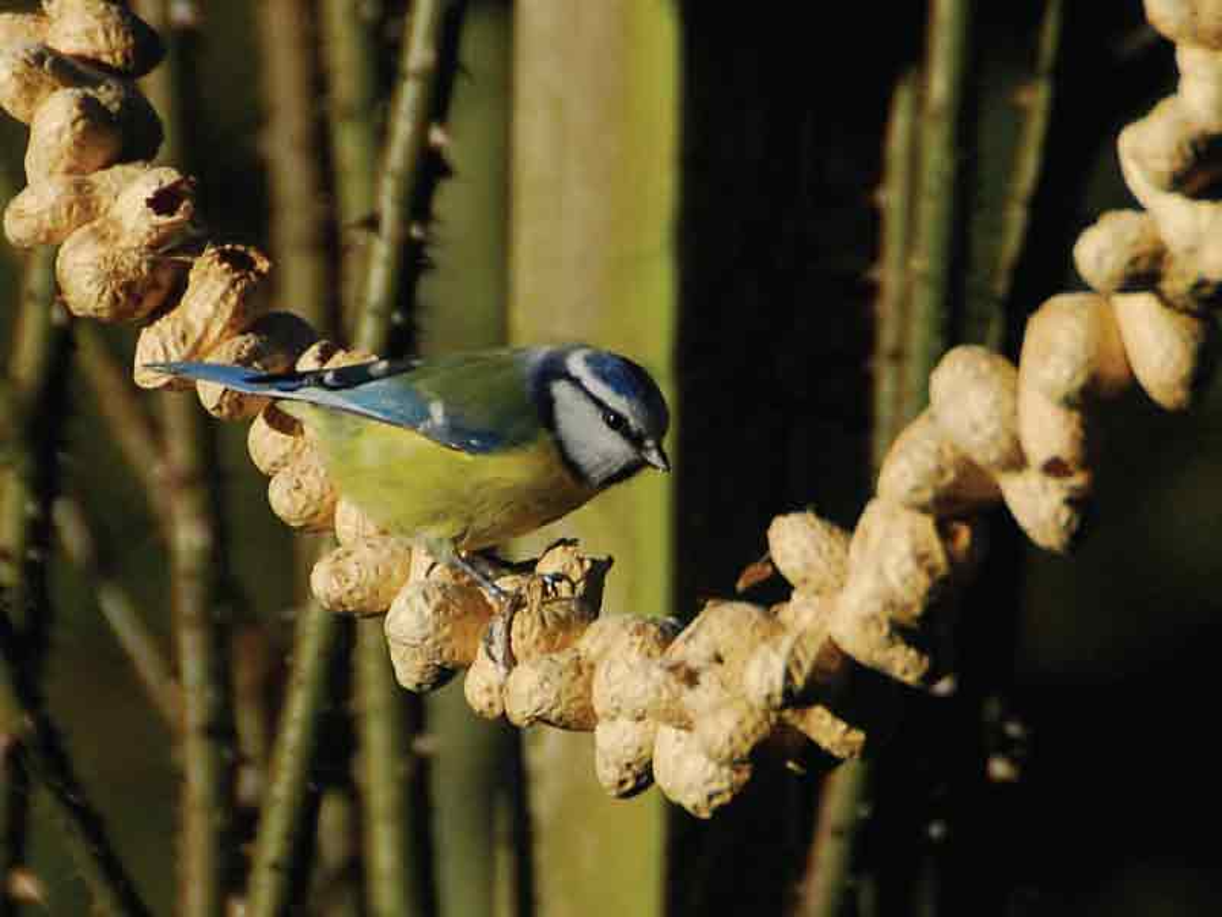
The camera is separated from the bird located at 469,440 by 63.4 cm.
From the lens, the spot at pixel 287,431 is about 56.4 cm away.
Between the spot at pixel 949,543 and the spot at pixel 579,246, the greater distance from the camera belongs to the spot at pixel 579,246.
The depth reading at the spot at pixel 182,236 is 54.0 cm.
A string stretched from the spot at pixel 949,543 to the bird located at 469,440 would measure 20.0 cm.
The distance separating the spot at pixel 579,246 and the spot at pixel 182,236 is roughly 14.9 cm.
